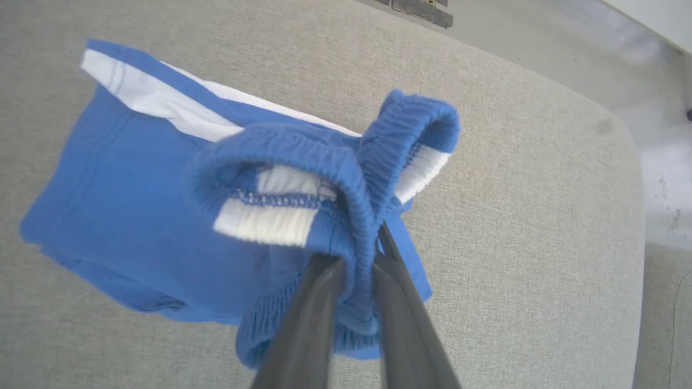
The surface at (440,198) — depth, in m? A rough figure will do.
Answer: 0.23 m
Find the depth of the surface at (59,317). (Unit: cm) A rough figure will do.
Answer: 16 cm
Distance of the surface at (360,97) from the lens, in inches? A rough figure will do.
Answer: 9 in
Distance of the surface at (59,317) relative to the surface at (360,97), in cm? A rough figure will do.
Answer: 26 cm
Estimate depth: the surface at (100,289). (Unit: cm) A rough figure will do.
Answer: 16 cm
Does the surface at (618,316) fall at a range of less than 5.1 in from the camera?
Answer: no
